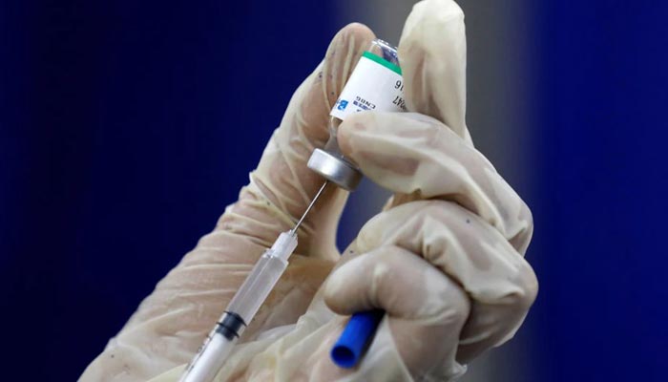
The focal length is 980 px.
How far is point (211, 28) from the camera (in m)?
0.356
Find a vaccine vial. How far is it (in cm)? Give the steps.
Position in the image: (357, 98)
Endpoints: (326, 179), (389, 45)
Size in the image = √((389 - 326)² + (179 - 45)²) = 148 px
Physical size ≈ 3.4 cm
Distance = focal length × physical size / size in the image = 980 × 3.4 / 148 = 22.5 cm
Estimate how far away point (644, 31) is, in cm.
31.0
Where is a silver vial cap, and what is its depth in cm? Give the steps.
Position in the image: (335, 169)
Endpoints: (311, 156), (359, 182)
Size in the image = √((359 - 311)² + (182 - 156)²) = 55 px
Physical size ≈ 1.3 cm
Distance = focal length × physical size / size in the image = 980 × 1.3 / 55 = 23.2 cm
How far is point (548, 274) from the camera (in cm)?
32.1
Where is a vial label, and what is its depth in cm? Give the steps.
Position in the image: (371, 88)
Endpoints: (329, 113), (400, 71)
Size in the image = √((400 - 329)² + (113 - 71)²) = 82 px
Physical size ≈ 1.9 cm
Distance = focal length × physical size / size in the image = 980 × 1.9 / 82 = 22.7 cm
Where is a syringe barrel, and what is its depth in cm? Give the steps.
Position in the image: (261, 279)
Endpoints: (237, 333), (292, 233)
Size in the image = √((292 - 237)² + (333 - 233)²) = 114 px
Physical size ≈ 2.7 cm
Distance = focal length × physical size / size in the image = 980 × 2.7 / 114 = 23.2 cm
